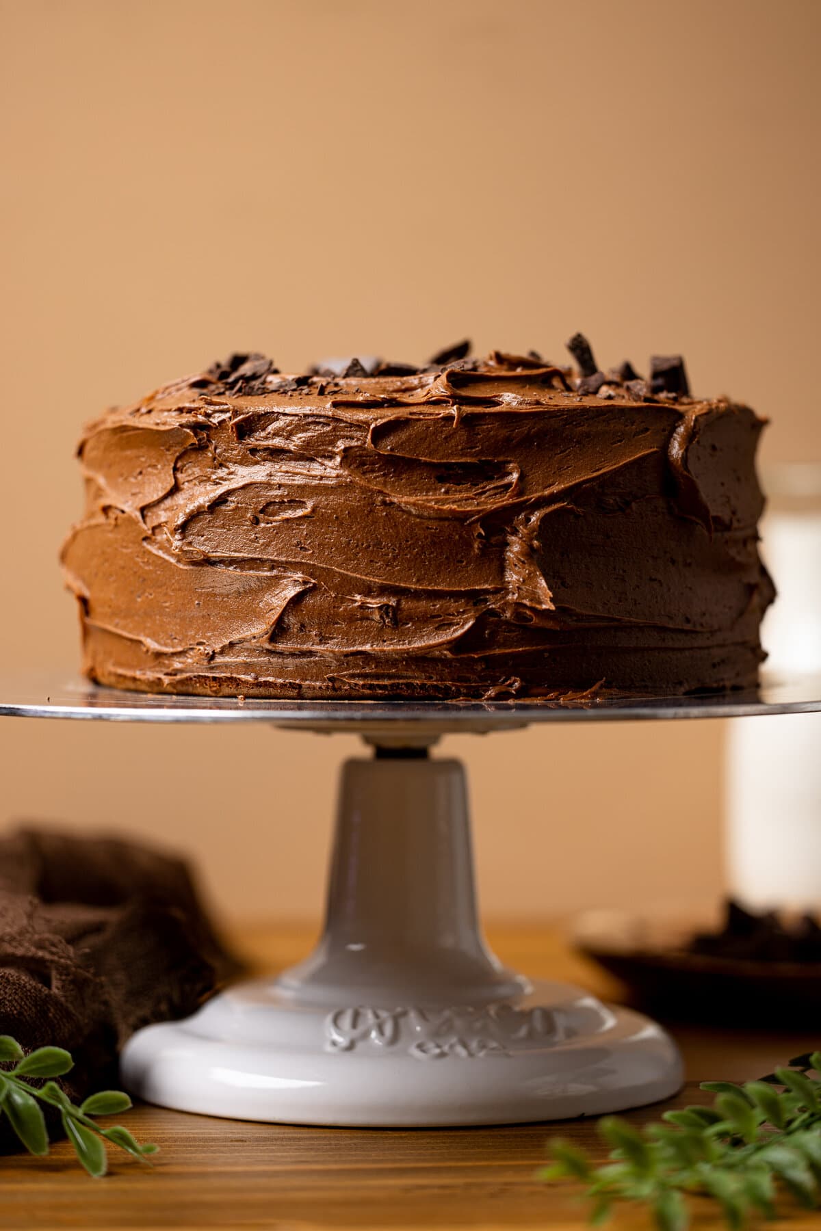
[INFO] distance between the chocolate cake @ (422, 532) and the white ceramic pedestal base @ (403, 996): 163 millimetres
[INFO] line length the surface at (70, 859) to the surface at (258, 466): 286 millimetres
[INFO] the surface at (70, 859) range from camera: 942 millimetres
[INFO] the chocolate cake depth: 700 millimetres
